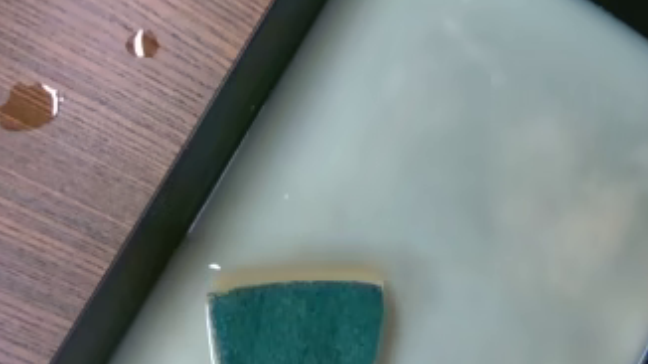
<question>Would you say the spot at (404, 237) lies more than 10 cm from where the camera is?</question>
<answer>yes</answer>
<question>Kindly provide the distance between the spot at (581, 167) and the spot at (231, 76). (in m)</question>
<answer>approx 0.131 m</answer>
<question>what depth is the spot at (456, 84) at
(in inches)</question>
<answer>Its depth is about 9.2 in.</answer>
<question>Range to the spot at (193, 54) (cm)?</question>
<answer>Roughly 23.6 cm.</answer>
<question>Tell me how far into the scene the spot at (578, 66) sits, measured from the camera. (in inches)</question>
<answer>It's 9.3 in away.</answer>
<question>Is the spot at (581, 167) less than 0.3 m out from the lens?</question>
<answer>yes</answer>
